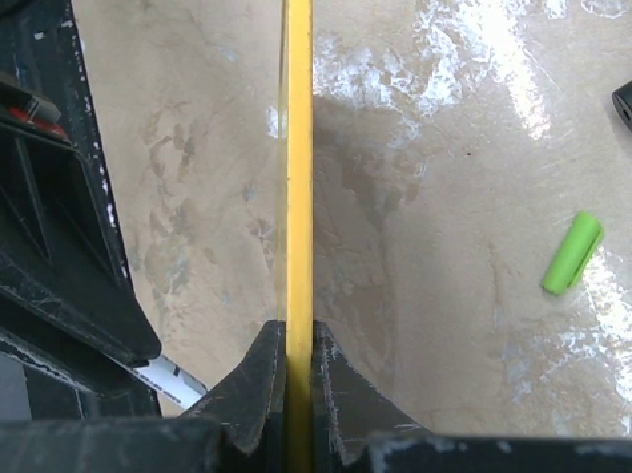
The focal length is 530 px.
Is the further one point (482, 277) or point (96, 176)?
point (96, 176)

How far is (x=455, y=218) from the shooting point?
0.289 metres

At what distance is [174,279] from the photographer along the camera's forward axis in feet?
1.169

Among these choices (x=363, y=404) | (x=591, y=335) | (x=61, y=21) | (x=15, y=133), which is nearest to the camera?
(x=363, y=404)

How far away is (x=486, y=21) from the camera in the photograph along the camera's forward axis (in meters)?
0.297

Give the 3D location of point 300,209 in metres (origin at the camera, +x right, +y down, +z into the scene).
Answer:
(-0.004, -0.006, 0.115)

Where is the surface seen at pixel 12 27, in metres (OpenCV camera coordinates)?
(-0.257, -0.177, 0.445)

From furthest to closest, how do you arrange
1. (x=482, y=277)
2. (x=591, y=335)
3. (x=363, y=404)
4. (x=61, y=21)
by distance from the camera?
(x=61, y=21), (x=482, y=277), (x=591, y=335), (x=363, y=404)

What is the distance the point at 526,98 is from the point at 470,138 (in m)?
0.034

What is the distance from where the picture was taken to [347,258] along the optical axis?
0.310m

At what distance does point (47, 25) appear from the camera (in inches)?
16.98

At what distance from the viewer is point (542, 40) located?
0.284 m

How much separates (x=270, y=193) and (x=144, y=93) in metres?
0.134

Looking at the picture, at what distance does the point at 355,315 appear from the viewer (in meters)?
0.303

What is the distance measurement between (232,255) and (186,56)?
5.84 inches

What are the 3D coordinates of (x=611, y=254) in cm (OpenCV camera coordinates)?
(14.5, 0.9, 25.8)

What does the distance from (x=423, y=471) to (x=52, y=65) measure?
47.5 cm

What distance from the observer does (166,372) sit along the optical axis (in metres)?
0.158

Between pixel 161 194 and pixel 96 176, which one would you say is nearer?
pixel 161 194

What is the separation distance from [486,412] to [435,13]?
224mm

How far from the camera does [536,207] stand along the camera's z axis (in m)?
0.274

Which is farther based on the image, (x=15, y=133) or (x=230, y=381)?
(x=15, y=133)

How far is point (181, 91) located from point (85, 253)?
0.798ft
